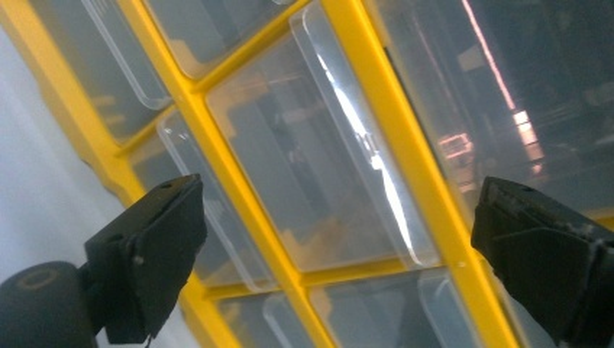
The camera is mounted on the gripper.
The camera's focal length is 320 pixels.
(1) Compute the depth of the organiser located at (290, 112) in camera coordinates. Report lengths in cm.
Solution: From the lens, the organiser located at (290, 112) is about 14.4 cm away.
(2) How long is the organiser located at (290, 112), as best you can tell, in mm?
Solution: Based on the photo, the length of the organiser located at (290, 112) is estimated at 109 mm.
